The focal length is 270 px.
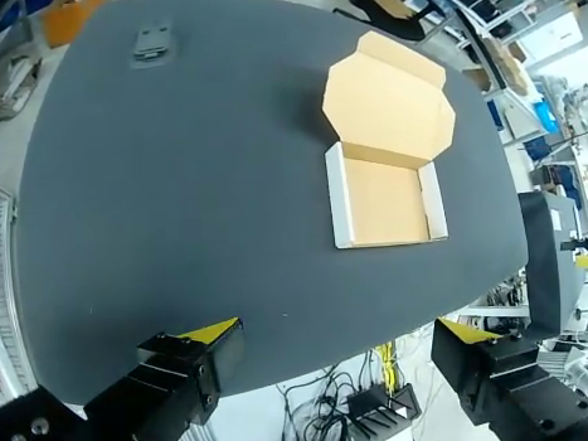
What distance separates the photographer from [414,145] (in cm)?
39.0

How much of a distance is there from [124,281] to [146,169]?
0.14 m

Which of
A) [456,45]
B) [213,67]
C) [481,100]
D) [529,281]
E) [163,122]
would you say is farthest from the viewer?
[456,45]

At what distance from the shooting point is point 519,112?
2315 millimetres

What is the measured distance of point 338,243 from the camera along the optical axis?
34.9 centimetres

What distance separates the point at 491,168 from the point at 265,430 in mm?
1237

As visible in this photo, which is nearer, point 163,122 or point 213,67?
point 163,122

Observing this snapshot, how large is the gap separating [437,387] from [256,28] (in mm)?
1882

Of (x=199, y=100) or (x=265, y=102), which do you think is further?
(x=265, y=102)

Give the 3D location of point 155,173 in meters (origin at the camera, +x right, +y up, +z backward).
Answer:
(-0.174, 0.059, -0.294)

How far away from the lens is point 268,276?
0.32m

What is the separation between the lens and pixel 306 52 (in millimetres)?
425

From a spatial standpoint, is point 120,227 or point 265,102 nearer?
point 120,227

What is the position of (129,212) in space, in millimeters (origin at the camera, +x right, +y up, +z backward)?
(-199, 12, -273)

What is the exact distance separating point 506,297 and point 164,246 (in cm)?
223.9

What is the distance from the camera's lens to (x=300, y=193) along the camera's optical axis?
0.36m

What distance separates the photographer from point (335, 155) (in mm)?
358

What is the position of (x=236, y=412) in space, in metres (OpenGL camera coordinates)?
(-0.256, -0.722, -0.807)

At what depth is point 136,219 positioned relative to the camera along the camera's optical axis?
10.82 inches

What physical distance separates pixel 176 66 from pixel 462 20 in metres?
1.80

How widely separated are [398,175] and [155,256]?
391 mm

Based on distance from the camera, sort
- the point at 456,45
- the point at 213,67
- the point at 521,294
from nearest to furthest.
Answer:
the point at 213,67, the point at 521,294, the point at 456,45

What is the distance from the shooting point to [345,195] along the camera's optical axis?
0.34m
